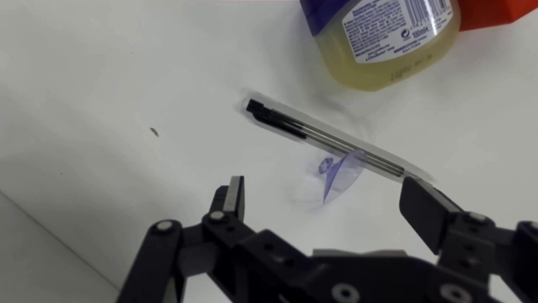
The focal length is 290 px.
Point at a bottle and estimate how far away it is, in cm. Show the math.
Position in the image: (388, 44)
Edge pixels: (317, 45), (451, 45)
Size in pixels = 451 - 317 = 134 px
Actual size: about 6.8 cm
Depth = focal length * actual size / size in pixels = 290 * 6.8 / 134 = 14.7 cm
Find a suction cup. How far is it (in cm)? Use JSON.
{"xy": [342, 175], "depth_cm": 21.0}
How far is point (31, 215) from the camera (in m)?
0.214
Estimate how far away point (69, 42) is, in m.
0.179
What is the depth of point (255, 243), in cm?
9.2
